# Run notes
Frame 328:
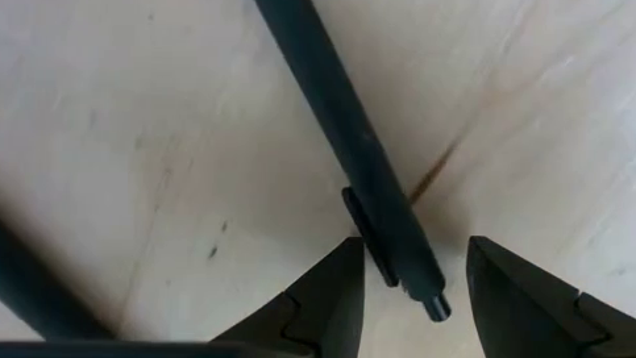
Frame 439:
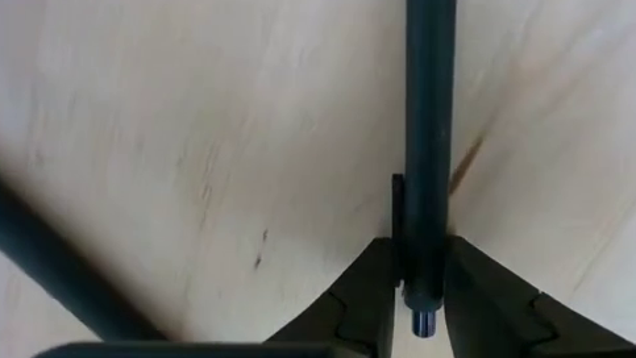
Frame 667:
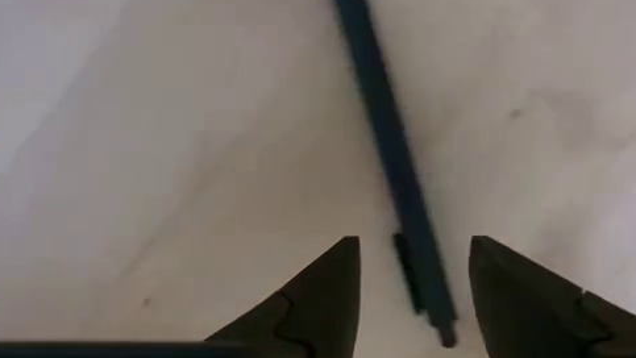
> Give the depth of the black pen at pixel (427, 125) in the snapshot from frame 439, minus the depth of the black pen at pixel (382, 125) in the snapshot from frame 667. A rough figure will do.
-0.04 m
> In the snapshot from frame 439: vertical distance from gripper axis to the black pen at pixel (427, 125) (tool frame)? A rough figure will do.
Up: 0.03 m
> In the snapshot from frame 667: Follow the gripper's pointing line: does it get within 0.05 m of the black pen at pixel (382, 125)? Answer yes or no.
Yes
